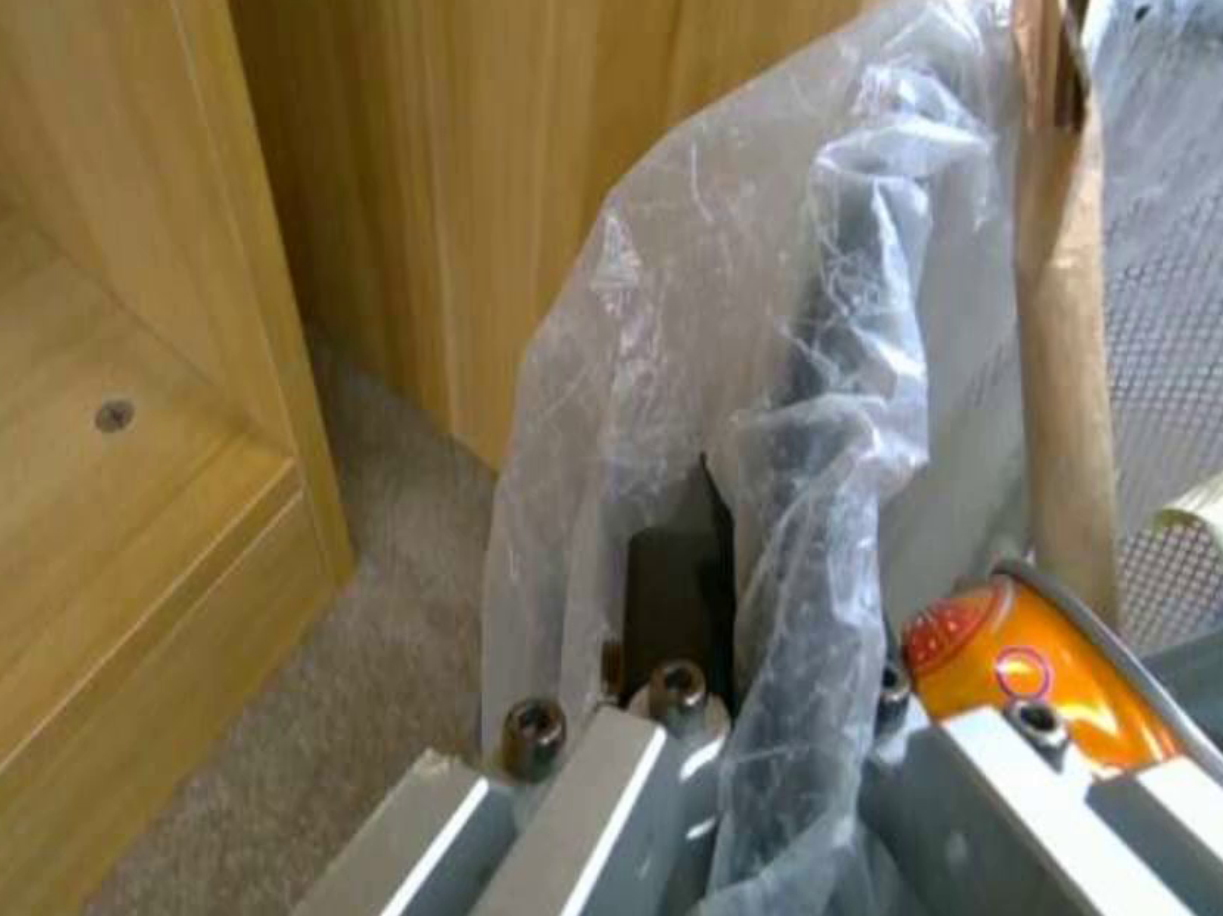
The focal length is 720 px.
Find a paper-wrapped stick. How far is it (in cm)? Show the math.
Location: (1066, 355)
Endpoints: (1018, 307), (1102, 304)
Size in pixels = √((1102 - 1018)² + (307 - 304)²) = 84 px
Real size ≈ 1.7 cm
Depth = focal length · real size / size in pixels = 720 · 1.7 / 84 = 14.6 cm
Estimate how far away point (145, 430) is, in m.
0.33
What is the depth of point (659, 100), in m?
0.26
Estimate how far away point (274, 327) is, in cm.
30.1
